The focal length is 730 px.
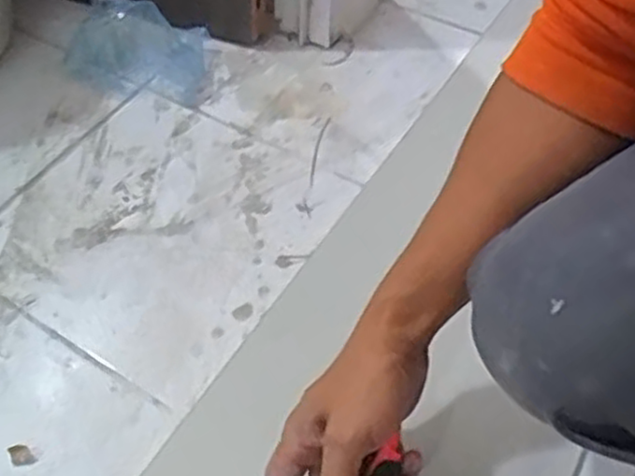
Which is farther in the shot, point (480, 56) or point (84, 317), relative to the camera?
point (480, 56)

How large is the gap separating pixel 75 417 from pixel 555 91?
0.435m

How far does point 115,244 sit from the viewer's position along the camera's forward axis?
26.88 inches

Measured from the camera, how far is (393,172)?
2.424ft

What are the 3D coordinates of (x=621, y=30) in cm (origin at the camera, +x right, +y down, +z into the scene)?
(14.7, -10.2, 36.9)

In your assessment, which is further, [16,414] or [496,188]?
[16,414]

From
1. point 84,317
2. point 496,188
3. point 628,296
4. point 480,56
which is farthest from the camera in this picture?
point 480,56

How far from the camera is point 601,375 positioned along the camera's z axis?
348 millimetres

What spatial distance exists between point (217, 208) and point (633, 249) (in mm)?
444

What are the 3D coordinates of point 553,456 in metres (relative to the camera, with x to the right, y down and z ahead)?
(0.172, 0.162, 0.571)

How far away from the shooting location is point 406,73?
850mm

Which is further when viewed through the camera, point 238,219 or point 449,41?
point 449,41

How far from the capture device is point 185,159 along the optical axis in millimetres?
755

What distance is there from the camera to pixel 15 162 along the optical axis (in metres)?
0.746

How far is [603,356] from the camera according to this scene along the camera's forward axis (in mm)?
346

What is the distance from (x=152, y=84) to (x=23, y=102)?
0.558 feet

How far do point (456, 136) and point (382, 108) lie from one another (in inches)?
3.86

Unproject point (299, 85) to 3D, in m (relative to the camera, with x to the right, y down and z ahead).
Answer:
(-0.023, -0.177, 0.832)

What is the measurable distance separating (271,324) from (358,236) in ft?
0.409

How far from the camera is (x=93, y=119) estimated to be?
0.783m

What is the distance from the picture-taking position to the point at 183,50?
0.831 metres

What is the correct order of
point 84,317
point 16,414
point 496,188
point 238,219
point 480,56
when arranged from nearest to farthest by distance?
point 496,188
point 16,414
point 84,317
point 238,219
point 480,56

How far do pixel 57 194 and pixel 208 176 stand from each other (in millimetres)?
155
